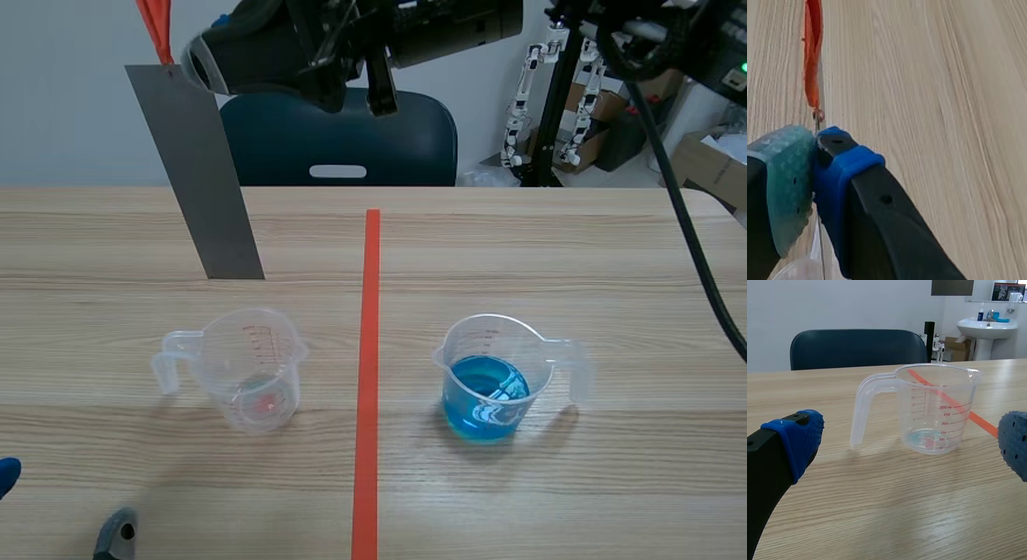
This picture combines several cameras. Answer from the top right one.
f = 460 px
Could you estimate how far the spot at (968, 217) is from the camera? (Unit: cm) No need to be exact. approximately 45 centimetres
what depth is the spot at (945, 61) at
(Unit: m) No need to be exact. approximately 0.57 metres
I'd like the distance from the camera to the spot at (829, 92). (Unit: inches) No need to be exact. approximately 21 inches
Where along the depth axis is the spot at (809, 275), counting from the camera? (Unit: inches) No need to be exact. approximately 16 inches
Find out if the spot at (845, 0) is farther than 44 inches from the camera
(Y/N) N
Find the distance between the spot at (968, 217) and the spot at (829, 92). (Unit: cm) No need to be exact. approximately 21 centimetres
